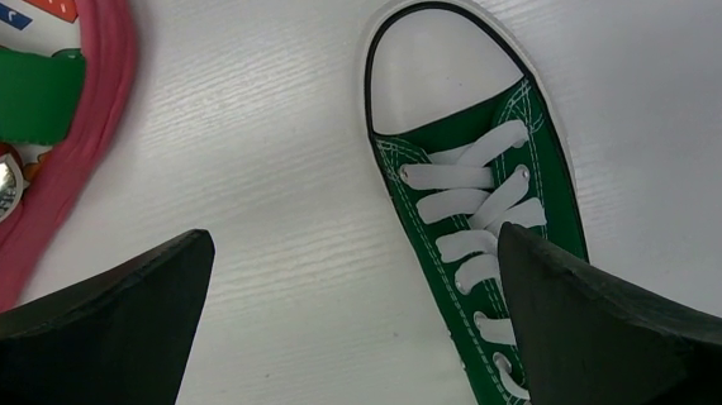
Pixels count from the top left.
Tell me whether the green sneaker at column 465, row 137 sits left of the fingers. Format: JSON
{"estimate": false}
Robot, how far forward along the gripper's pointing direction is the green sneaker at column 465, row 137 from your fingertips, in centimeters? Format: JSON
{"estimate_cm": 7.0}
